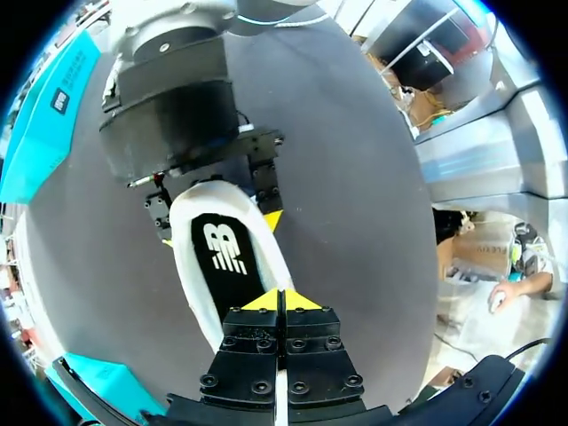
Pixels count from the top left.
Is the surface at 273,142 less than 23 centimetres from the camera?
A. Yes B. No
A.
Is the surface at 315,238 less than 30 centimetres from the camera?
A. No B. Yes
B.
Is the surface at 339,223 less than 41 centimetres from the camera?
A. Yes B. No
A.
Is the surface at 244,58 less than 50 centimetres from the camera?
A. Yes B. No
A.
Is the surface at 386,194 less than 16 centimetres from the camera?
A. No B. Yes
A.
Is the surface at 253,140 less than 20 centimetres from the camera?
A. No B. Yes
B.
